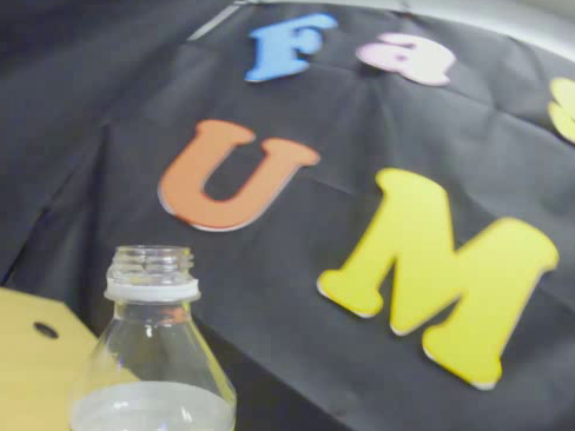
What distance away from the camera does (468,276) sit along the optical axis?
596 mm

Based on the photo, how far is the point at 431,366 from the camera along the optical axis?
0.525m

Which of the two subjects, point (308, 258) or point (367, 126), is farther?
point (367, 126)

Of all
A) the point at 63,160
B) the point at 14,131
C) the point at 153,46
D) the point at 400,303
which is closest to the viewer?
the point at 400,303

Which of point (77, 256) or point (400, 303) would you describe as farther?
point (77, 256)

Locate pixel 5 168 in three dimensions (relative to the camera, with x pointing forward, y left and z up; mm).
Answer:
(774, 707, 178)

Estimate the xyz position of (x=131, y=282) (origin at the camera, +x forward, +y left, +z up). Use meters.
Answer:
(0.109, 0.049, -0.023)

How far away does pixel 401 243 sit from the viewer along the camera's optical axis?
0.660 m

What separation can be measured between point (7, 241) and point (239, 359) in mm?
754

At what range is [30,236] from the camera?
882mm

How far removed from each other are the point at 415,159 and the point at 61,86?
36.22 inches

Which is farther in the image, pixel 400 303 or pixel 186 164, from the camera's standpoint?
pixel 186 164

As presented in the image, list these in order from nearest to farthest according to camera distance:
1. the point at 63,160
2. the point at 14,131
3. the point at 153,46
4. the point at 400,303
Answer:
1. the point at 400,303
2. the point at 14,131
3. the point at 63,160
4. the point at 153,46

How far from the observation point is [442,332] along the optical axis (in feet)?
1.812

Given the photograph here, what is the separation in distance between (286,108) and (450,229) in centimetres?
51.1

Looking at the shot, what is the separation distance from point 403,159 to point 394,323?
38.4 cm

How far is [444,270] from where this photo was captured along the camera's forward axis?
61.3 cm

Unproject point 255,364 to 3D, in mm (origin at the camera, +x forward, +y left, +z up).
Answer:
(577, 44, -277)

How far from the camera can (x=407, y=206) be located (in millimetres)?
702

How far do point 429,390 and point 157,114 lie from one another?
1010 mm

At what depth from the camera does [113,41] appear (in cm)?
98.2

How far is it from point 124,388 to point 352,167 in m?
0.733

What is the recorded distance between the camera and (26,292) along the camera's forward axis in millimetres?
783
